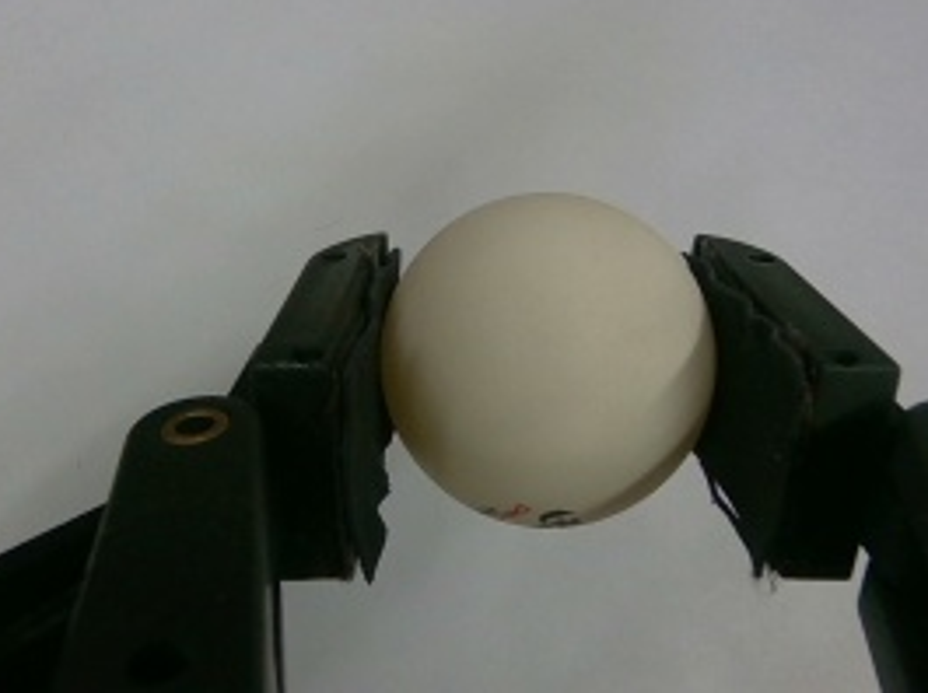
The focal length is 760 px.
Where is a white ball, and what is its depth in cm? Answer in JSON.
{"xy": [548, 344], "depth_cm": 7.0}
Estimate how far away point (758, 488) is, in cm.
6.9
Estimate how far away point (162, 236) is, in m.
0.217
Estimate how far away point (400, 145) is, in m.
0.234
